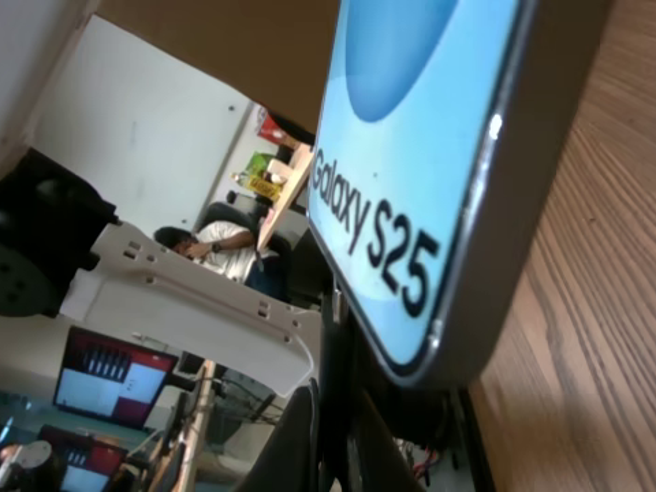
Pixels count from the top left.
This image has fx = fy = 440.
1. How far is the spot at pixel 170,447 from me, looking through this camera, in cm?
The spot at pixel 170,447 is at a depth of 184.3 cm.
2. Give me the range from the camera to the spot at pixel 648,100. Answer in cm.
Along the camera's viewing axis, the spot at pixel 648,100 is 36.9 cm out.
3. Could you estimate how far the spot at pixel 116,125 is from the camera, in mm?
The distance from the camera to the spot at pixel 116,125 is 2816 mm.
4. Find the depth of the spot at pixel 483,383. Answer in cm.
The spot at pixel 483,383 has a depth from the camera of 42.3 cm.
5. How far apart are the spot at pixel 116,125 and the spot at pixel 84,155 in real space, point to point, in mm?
Measured point to point, the spot at pixel 116,125 and the spot at pixel 84,155 are 320 mm apart.
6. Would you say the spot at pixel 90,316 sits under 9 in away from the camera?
no
